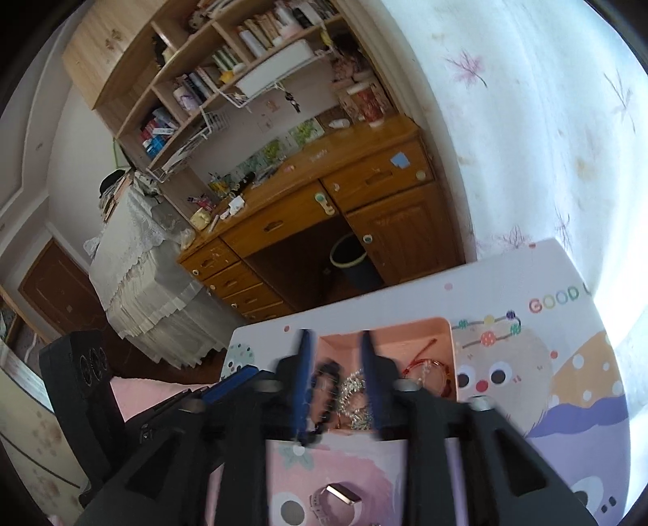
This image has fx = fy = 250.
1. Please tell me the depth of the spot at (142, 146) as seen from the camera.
That's 90.2 centimetres.
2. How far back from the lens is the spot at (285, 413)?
Close to 7.3 centimetres.
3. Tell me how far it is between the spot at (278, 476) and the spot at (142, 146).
Looks like 152.8 centimetres.
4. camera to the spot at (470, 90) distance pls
It's about 24.8 centimetres away.
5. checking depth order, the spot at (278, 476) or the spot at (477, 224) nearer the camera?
The spot at (278, 476) is closer to the camera.
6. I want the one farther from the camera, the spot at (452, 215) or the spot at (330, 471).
The spot at (452, 215), I'd say.
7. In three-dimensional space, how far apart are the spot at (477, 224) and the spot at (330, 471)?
Best guess: 51.9 centimetres.
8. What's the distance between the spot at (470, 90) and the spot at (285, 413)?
About 42.7 centimetres, straight-line.
